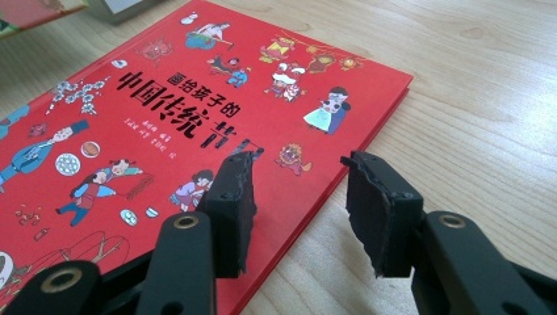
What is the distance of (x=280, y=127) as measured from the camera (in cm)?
14.0

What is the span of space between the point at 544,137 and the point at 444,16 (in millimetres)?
108

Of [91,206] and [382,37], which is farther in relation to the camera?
[382,37]

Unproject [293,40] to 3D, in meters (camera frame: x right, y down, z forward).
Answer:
(0.010, -0.073, 0.178)

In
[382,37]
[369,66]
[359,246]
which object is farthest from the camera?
[382,37]

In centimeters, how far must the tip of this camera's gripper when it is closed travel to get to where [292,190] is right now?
1.1

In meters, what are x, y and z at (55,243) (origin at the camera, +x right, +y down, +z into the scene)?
(-0.091, 0.035, 0.116)

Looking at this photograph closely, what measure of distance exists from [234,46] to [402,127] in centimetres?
11.2

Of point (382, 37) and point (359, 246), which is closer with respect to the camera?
point (359, 246)

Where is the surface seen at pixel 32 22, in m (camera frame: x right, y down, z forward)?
(-0.148, -0.081, 0.172)

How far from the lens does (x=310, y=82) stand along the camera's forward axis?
0.16 m

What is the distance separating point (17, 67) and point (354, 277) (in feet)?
0.90

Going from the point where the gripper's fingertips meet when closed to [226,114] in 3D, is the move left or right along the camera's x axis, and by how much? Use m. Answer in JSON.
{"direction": "left", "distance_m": 0.035}

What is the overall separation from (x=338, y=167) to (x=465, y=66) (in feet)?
0.36

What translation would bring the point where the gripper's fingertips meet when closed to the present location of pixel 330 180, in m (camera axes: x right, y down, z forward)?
(0.013, 0.003, 0.009)

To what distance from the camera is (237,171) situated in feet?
0.27

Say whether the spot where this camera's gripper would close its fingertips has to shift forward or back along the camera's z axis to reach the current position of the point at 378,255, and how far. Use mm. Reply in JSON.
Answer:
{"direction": "back", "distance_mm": 39}

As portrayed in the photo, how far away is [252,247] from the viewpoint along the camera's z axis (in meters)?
0.11

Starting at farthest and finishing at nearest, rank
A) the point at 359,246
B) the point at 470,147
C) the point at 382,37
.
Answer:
1. the point at 382,37
2. the point at 470,147
3. the point at 359,246

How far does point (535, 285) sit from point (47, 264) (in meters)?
0.15

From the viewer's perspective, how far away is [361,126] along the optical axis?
5.33 inches

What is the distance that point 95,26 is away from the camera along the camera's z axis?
0.24 m

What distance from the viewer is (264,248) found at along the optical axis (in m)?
0.11

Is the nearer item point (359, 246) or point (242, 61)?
point (359, 246)

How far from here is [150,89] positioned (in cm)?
16.5

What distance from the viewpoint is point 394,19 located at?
0.20 meters

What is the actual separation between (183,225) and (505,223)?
0.12m
